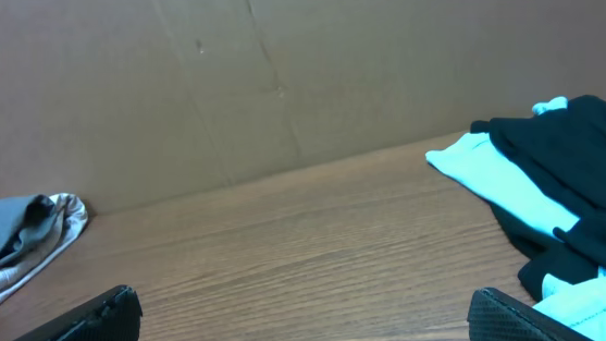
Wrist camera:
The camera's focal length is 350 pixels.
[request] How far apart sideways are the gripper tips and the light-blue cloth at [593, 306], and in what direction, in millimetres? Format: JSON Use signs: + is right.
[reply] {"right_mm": 194}
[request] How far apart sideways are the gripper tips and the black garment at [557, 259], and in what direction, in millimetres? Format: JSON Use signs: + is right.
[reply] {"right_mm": 196}
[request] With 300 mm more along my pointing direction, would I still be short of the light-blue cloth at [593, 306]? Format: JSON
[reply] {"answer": false}
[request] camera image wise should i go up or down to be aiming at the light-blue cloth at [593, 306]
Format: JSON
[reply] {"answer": "down"}
